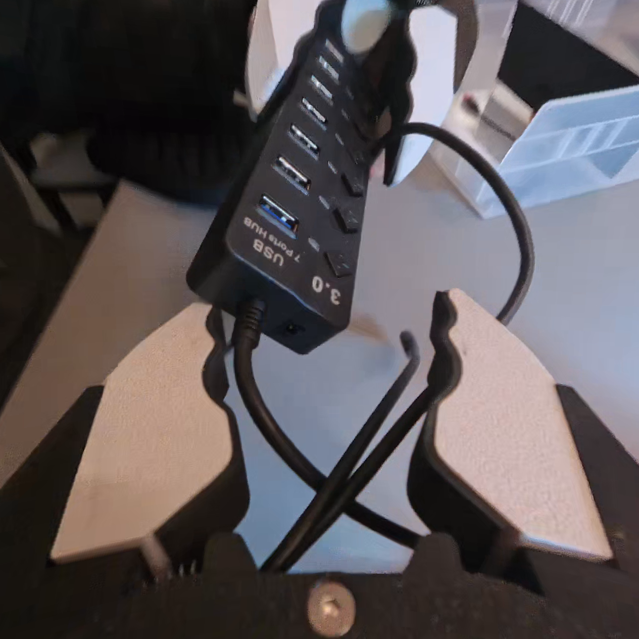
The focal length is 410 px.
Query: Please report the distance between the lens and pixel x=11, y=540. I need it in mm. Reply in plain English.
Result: About 61 mm from the camera.
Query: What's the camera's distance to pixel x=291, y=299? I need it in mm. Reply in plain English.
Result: Maybe 114 mm.
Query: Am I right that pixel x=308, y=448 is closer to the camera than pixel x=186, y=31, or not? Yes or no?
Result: yes
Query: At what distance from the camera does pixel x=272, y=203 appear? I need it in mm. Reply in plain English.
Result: That's 122 mm.
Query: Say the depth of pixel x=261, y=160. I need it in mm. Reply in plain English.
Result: Its depth is about 126 mm.
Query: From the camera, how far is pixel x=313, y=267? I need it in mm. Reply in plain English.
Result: I'd estimate 123 mm.
